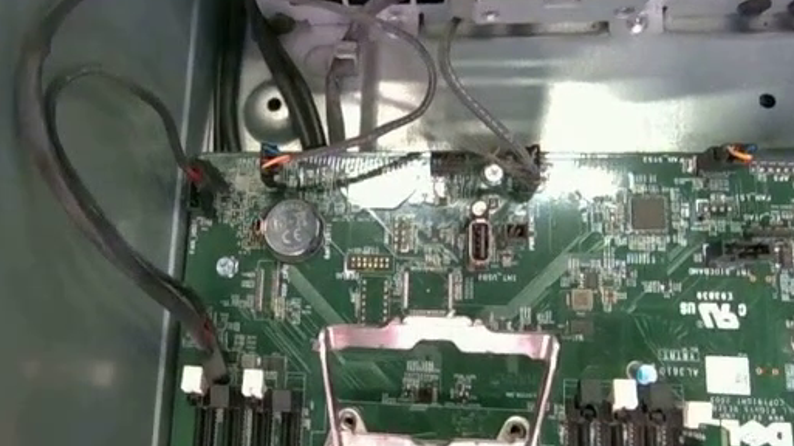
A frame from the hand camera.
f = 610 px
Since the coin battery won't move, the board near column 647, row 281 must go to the left in the image to meet it.
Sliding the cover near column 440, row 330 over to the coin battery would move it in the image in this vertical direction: up.
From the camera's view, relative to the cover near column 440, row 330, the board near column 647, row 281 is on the right.
